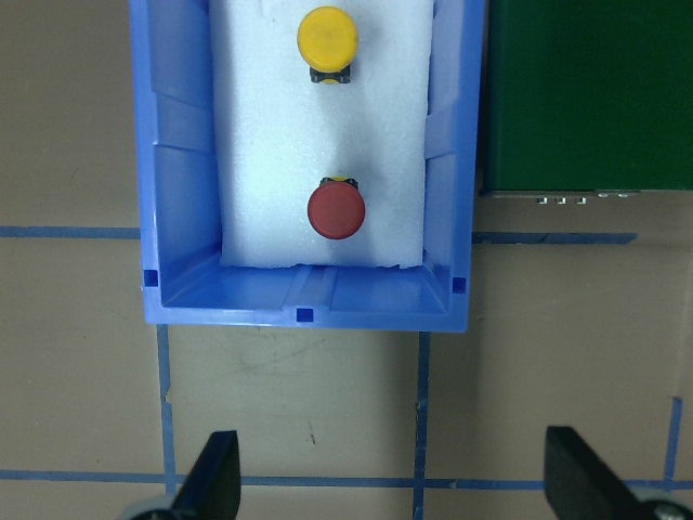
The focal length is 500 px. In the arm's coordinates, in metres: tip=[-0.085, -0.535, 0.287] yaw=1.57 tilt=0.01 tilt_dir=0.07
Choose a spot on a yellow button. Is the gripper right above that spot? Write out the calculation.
Yellow button: pixel (328, 35)
Where the gripper would land: (370, 321)
Error right in the picture ≈ -0.023 m
Error up in the picture ≈ 0.178 m
Picture right, in the arm's axes = (cos(yaw), sin(yaw)) = (cos(1.57), sin(1.57)) = (0.001, 1.000)
Picture up, in the arm's axes = (-sin(yaw), cos(yaw)) = (-1.000, 0.001)
Move = error right × picture right + error up × picture up = -0.023 × (0.001, 1.000) + 0.178 × (-1.000, 0.001) = (-0.178, -0.023) m
Goal = tip + move = (-0.085, -0.535) + (-0.178, -0.023) = (-0.263, -0.558) m
Distance to move = √((-0.178)² + (-0.023)²) = 0.179 m
Lined up (within 0.02 m)? 0.179 ≥ 0.02, so no
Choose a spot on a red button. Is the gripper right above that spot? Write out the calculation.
Red button: pixel (336, 205)
Where the gripper would land: (370, 321)
Error right in the picture ≈ -0.021 m
Error up in the picture ≈ 0.073 m
Picture right, in the arm's axes = (cos(yaw), sin(yaw)) = (cos(1.57), sin(1.57)) = (0.001, 1.000)
Picture up, in the arm's axes = (-sin(yaw), cos(yaw)) = (-1.000, 0.001)
Move = error right × picture right + error up × picture up = -0.021 × (0.001, 1.000) + 0.073 × (-1.000, 0.001) = (-0.073, -0.021) m
Goal = tip + move = (-0.085, -0.535) + (-0.073, -0.021) = (-0.158, -0.556) m
Distance to move = √((-0.073)² + (-0.021)²) = 0.076 m
Lined up (within 0.02 m)? 0.076 ≥ 0.02, so no
